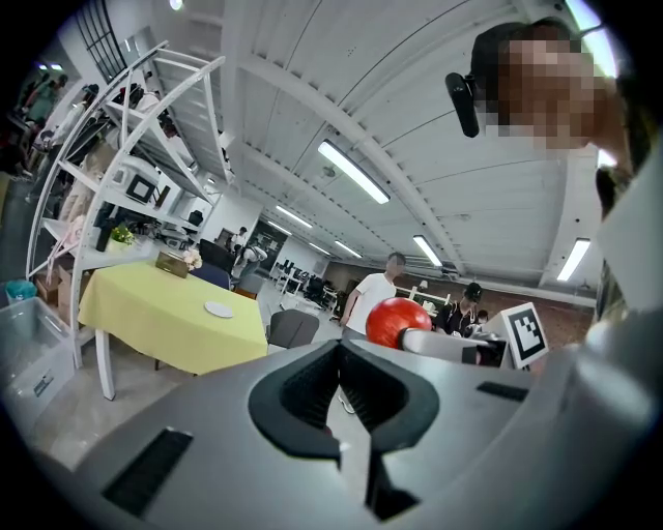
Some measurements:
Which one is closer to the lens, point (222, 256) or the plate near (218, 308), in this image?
The plate near (218, 308)
